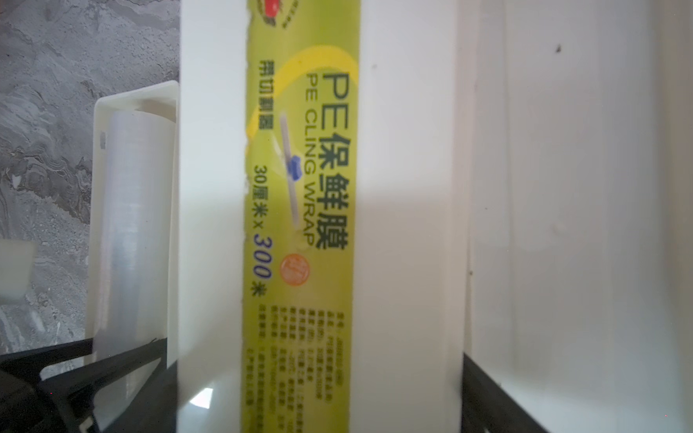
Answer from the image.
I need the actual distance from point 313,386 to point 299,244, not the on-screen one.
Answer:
Looks like 3.4 cm.
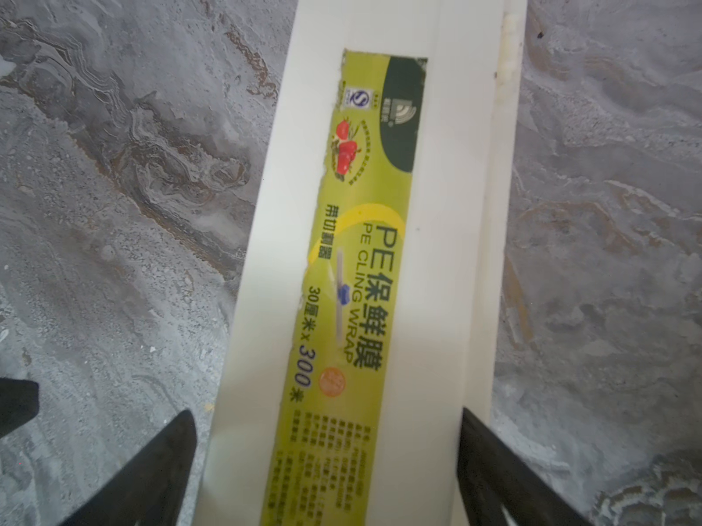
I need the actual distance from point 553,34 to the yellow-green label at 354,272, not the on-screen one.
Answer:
Looks like 22.7 cm.
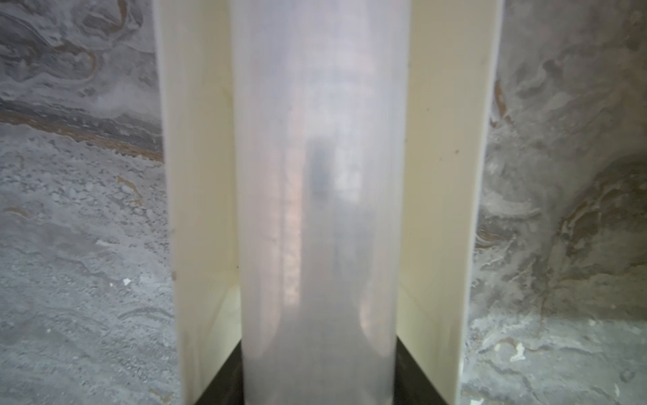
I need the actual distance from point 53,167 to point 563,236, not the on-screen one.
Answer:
Looks like 29.3 cm.
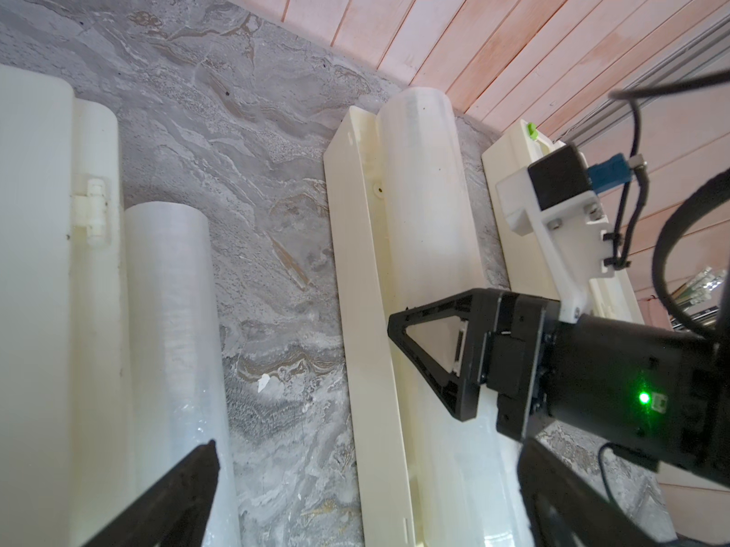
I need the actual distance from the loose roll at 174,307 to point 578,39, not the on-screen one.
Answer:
Looks like 65.0 cm.
